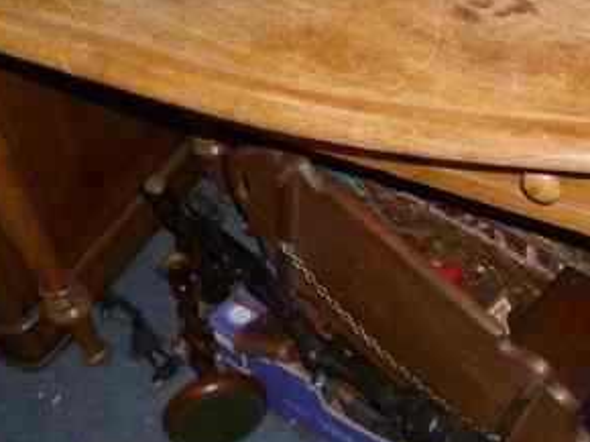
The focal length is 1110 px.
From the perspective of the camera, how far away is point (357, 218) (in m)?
1.16

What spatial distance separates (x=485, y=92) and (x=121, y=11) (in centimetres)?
31

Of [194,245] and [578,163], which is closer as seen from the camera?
[578,163]

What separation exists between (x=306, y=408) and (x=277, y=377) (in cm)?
6

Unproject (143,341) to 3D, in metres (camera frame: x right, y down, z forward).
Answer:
(-0.22, 0.17, 1.64)

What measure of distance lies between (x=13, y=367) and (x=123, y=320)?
170 mm

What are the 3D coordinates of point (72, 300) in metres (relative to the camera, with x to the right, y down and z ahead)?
(-0.30, 0.11, 1.55)

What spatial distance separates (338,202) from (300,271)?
127 mm

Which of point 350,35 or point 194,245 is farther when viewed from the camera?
point 194,245

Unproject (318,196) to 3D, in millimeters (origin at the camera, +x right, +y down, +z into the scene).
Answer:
(25, -26, 1164)

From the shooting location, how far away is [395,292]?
117 centimetres

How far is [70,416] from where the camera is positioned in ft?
5.35

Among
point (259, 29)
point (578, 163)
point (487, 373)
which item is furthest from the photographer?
point (487, 373)

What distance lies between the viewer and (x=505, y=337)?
1.10 meters

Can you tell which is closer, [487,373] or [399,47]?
[399,47]

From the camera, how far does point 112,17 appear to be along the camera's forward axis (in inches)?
34.3

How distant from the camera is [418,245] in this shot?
1354 millimetres

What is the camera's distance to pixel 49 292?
1.54 metres

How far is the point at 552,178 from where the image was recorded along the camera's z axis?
79 cm

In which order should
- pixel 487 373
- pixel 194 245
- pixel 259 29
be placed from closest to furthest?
1. pixel 259 29
2. pixel 487 373
3. pixel 194 245

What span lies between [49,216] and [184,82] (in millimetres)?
826

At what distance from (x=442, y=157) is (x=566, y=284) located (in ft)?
1.92

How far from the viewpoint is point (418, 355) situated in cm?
120
